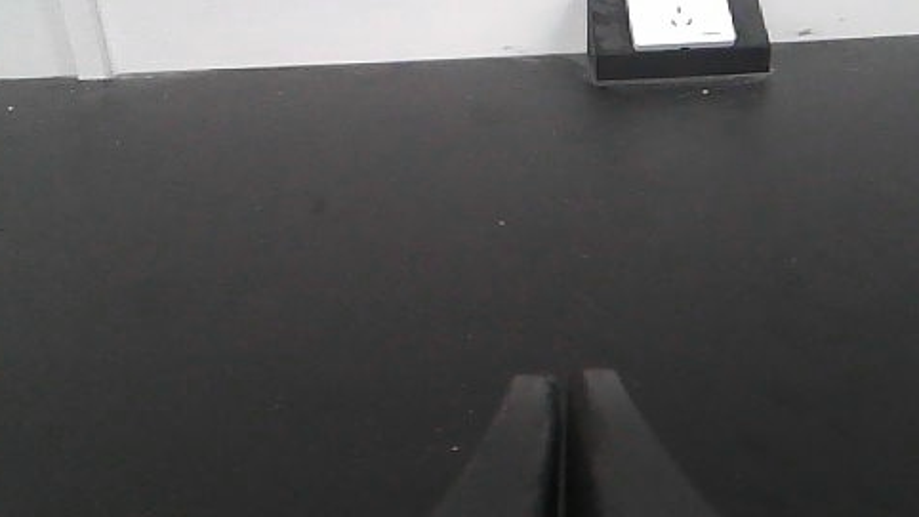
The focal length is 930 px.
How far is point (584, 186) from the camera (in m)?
0.578
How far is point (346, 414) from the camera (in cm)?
37.1
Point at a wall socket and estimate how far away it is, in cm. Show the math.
Position in the image: (679, 8)
Edge pixels: (628, 11), (729, 5)
Size in the image = √((729 - 628)² + (11 - 5)²) = 101 px
Physical size ≈ 8.8 cm
Distance = focal length · physical size / size in the image = 930 · 8.8 / 101 = 81.0 cm
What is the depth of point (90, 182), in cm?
59.2
